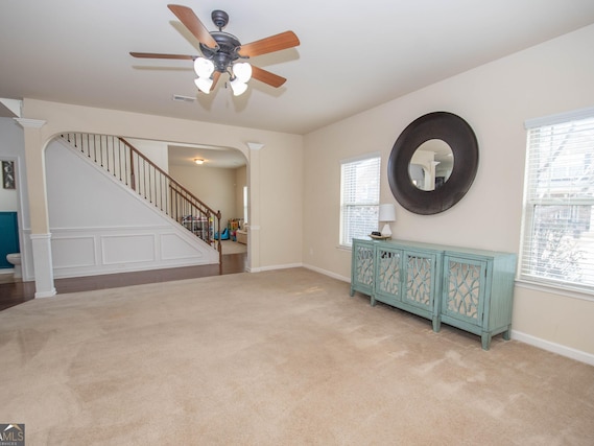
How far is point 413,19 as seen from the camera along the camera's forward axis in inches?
87.0

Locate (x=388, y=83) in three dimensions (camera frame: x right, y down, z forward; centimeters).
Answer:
(110, -168, 337)

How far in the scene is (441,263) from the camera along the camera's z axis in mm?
2925

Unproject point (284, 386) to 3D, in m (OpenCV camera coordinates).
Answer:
(-0.10, 1.20, 2.05)

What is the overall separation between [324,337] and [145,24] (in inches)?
126

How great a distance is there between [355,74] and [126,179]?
560cm

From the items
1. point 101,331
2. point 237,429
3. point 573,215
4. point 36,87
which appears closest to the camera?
point 237,429

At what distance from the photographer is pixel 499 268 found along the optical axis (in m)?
2.61

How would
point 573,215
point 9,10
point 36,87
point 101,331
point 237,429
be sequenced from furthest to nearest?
point 36,87 → point 101,331 → point 573,215 → point 9,10 → point 237,429

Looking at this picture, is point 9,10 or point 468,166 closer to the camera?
point 9,10

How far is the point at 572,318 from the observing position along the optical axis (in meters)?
2.45

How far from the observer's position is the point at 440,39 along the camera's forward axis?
8.13 ft

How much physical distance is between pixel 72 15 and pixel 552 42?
3992 mm

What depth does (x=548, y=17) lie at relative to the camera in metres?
2.20

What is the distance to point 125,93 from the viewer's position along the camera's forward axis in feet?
11.9

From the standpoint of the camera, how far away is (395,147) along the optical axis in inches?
152

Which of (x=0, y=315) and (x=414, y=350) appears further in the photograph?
(x=0, y=315)

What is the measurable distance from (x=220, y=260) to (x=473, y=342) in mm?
4691

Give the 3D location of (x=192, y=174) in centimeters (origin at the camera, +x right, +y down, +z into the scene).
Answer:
(-384, -176, 1014)

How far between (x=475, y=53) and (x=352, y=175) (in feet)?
7.79

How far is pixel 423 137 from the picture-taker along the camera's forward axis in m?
3.48

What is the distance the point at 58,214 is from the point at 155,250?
175 centimetres

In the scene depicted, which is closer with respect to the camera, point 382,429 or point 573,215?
point 382,429
